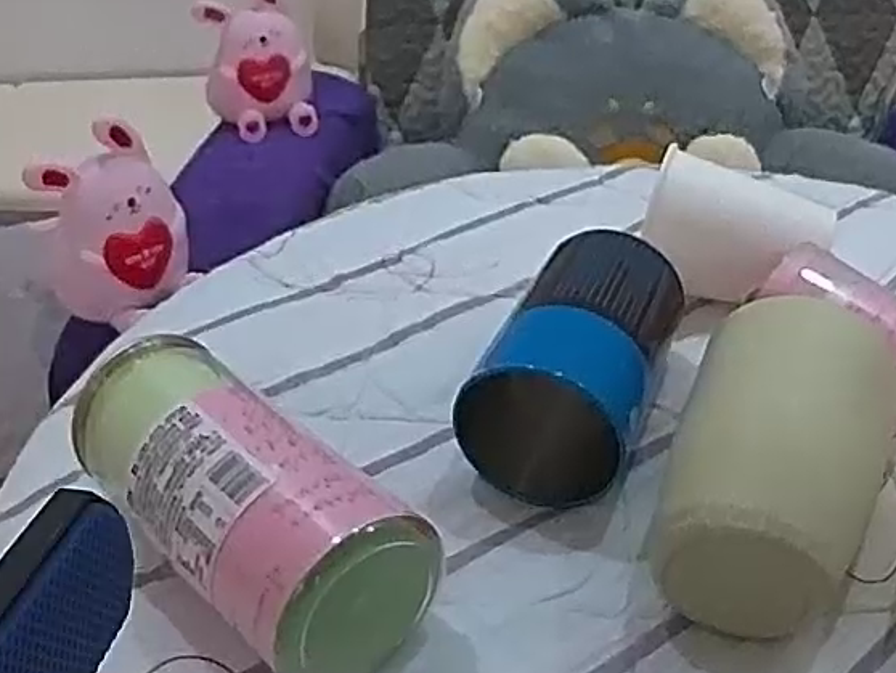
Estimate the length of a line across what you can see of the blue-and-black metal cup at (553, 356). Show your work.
Actual size ≈ 5.9 cm
Opposite edges: (501, 330), (647, 403)
Size in the image = sqrt((647 - 501)^2 + (403 - 330)^2) = 163 px
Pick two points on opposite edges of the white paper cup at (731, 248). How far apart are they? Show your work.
Actual size ≈ 6.2 cm
Opposite edges: (714, 301), (756, 174)
Size in the image = sqrt((756 - 714)^2 + (301 - 174)^2) = 134 px
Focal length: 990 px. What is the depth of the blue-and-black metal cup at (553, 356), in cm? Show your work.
Depth = focal length * actual size / size in the image = 990 * 5.9 / 163 = 35.8 cm
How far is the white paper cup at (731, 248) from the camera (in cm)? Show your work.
Depth = focal length * actual size / size in the image = 990 * 6.2 / 134 = 45.8 cm
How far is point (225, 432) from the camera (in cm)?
29.6
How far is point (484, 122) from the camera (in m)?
1.053
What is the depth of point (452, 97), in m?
1.100
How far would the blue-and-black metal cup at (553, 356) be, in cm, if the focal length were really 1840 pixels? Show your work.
Depth = focal length * actual size / size in the image = 1840 * 5.9 / 163 = 66.6 cm
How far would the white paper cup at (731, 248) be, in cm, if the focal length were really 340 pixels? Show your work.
Depth = focal length * actual size / size in the image = 340 * 6.2 / 134 = 15.7 cm
